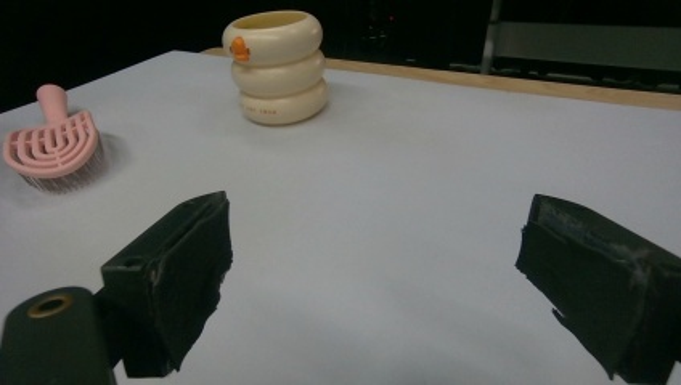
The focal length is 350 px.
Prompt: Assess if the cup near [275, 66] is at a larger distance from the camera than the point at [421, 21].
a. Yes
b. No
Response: b

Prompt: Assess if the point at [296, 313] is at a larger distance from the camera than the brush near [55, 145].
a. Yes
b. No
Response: b

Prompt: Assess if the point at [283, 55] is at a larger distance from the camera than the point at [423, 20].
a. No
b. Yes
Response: a

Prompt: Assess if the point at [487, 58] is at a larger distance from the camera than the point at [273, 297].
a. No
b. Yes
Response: b

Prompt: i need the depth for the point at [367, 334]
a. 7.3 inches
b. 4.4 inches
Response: a

